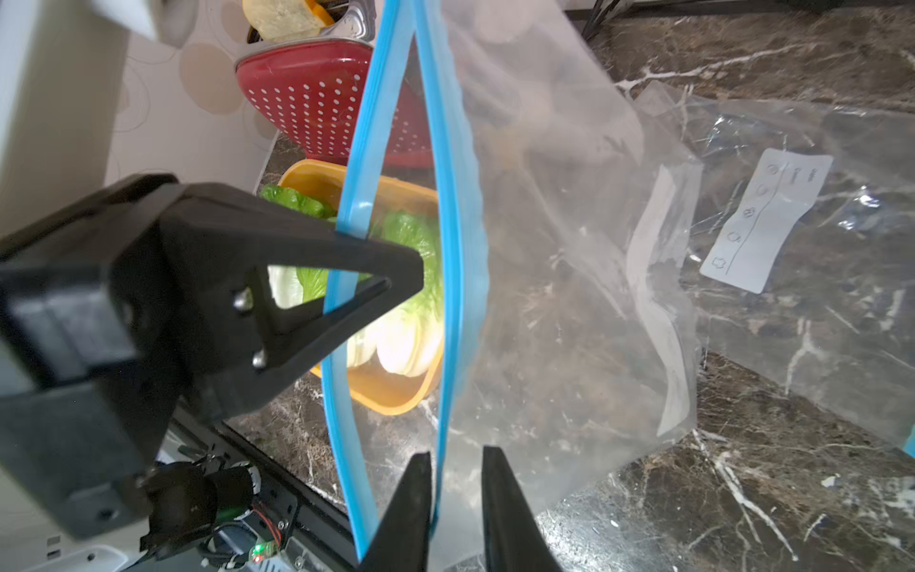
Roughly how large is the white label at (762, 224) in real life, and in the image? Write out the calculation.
Actual span: about 14.5 cm
Edge pixels: (730, 284), (801, 154)
Span in pixels = sqrt((801 - 730)^2 + (284 - 154)^2) = 148 px
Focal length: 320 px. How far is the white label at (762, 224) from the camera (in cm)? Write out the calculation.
Distance = focal length * actual span / span in pixels = 320 * 14.5 / 148 = 31.4 cm
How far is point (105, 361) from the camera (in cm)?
6.8
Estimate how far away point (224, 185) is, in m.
0.11
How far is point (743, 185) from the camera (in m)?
0.34
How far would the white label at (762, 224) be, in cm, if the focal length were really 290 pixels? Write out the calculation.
Distance = focal length * actual span / span in pixels = 290 * 14.5 / 148 = 28.4 cm
